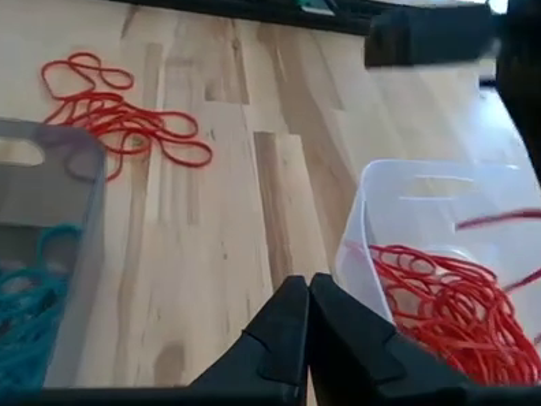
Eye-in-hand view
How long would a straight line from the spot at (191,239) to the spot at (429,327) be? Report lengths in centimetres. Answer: 16.7 centimetres
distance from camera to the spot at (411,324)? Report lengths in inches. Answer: 11.1 inches
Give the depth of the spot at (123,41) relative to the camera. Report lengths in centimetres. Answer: 46.9 centimetres
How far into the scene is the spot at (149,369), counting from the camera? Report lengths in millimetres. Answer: 243 millimetres
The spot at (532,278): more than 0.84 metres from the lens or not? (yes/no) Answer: no
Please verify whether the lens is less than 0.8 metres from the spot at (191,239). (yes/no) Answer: yes
